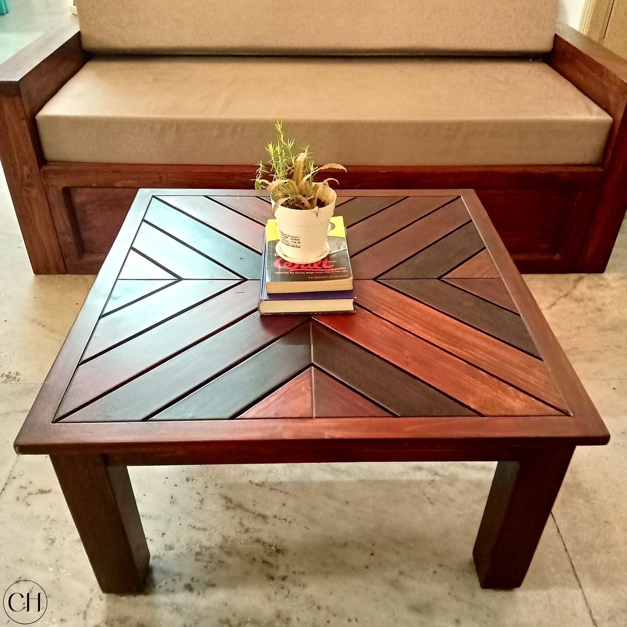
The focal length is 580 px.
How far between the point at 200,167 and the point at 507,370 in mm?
1176

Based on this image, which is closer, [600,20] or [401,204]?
[401,204]

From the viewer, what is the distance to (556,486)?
3.10 feet

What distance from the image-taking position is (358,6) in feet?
6.64

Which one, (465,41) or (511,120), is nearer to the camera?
(511,120)

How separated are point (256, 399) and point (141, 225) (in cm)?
60

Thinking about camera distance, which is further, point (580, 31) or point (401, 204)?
point (580, 31)

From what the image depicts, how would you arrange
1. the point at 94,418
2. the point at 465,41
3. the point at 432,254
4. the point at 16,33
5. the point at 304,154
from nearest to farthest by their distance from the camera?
the point at 94,418
the point at 304,154
the point at 432,254
the point at 465,41
the point at 16,33

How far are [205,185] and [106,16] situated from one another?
755mm

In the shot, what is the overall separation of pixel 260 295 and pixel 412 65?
4.63 ft

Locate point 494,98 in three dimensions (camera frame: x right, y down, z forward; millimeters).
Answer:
(567, -673, 1829)

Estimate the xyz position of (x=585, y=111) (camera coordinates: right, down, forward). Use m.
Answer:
(0.82, -0.61, 1.75)

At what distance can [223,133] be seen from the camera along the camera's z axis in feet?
5.64

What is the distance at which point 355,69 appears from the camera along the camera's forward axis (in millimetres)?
2051

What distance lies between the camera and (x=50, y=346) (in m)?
1.62

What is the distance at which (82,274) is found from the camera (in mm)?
1919

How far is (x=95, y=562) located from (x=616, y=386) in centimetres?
132

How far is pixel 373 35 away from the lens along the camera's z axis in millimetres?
2062

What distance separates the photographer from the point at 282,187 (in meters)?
1.05

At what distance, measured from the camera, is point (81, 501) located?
93 centimetres

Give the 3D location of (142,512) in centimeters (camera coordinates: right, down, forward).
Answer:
(-36, 41, 122)

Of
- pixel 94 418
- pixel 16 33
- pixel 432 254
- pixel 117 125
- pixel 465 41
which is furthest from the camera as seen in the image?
pixel 16 33

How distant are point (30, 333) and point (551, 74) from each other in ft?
6.19
